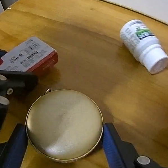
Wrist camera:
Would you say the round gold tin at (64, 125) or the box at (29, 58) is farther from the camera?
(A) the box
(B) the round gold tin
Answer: A
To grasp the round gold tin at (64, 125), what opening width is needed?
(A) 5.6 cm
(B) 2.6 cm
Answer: A
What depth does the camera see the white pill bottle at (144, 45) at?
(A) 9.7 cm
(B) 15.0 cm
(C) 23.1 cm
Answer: B
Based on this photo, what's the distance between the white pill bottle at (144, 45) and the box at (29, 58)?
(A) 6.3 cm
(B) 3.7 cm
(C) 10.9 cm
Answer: C
